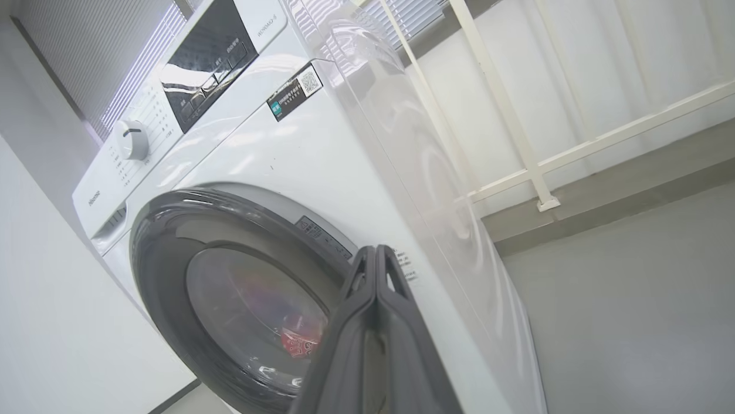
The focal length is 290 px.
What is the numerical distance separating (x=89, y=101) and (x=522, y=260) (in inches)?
96.12

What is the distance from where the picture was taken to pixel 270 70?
0.987 feet

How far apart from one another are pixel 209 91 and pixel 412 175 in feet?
0.852

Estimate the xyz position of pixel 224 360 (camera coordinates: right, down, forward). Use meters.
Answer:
(-0.274, 0.293, 0.520)

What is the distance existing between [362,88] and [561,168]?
1173 millimetres

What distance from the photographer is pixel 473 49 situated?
3.472 feet

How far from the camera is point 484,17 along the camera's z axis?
3.514 feet

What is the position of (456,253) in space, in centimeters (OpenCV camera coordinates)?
(13.1, 6.9, 42.0)

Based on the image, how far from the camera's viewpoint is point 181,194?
1.084 ft

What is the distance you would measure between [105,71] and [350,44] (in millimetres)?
1904

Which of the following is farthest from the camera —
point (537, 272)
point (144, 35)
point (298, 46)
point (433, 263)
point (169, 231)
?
point (144, 35)

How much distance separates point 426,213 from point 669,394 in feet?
1.813

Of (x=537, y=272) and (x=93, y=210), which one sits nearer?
(x=93, y=210)

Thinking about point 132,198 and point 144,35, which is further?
point 144,35

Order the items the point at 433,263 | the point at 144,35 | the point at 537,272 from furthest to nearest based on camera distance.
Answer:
the point at 144,35 → the point at 537,272 → the point at 433,263

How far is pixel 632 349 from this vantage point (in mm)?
551

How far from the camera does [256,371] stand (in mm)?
524

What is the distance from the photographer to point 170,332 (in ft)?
1.623

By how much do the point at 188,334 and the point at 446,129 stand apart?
1.105 m

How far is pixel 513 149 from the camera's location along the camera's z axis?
115.9 cm

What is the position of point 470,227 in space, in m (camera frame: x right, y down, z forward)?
(0.202, 0.041, 0.566)

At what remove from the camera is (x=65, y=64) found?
162.6 cm

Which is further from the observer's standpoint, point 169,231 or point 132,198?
point 132,198
